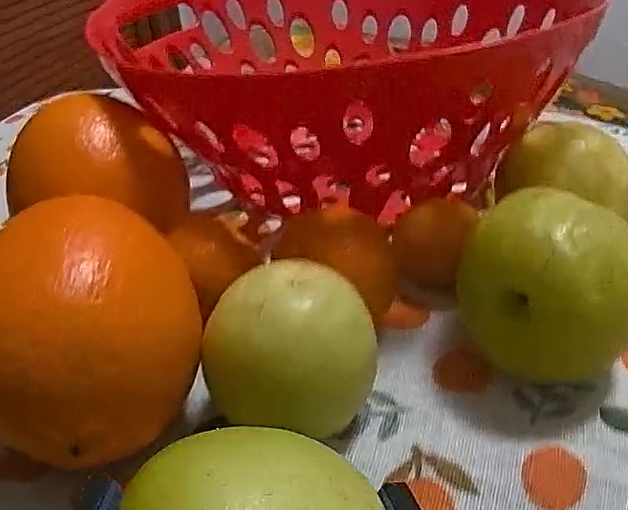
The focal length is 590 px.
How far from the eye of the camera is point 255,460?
89mm

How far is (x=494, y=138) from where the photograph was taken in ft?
0.720

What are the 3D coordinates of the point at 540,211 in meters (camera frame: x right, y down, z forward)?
(0.067, -0.014, 0.166)

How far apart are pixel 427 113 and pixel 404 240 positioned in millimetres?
53

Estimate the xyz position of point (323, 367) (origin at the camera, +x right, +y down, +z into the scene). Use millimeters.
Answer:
(3, 29, 149)

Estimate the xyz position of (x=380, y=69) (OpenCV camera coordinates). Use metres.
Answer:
(0.021, -0.058, 0.176)

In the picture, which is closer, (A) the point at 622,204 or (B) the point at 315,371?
(B) the point at 315,371

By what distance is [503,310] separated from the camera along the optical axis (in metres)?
0.168

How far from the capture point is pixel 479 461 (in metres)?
0.161

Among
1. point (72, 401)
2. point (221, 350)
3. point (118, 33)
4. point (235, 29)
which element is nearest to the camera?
point (72, 401)

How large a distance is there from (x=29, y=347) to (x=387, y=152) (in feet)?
0.445

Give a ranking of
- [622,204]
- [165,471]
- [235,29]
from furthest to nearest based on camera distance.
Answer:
[235,29]
[622,204]
[165,471]

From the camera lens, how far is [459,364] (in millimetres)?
195

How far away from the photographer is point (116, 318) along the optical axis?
0.139 meters

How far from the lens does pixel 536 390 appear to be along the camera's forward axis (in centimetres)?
18.2

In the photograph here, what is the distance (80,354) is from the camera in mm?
131

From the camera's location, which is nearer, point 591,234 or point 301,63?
point 591,234

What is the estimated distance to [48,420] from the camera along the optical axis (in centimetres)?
13.2

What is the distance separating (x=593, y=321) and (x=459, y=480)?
5.9 cm

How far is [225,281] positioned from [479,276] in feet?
0.277

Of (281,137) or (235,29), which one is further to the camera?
(235,29)

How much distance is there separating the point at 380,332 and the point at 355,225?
0.137 feet

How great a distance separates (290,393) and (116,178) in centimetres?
10.8
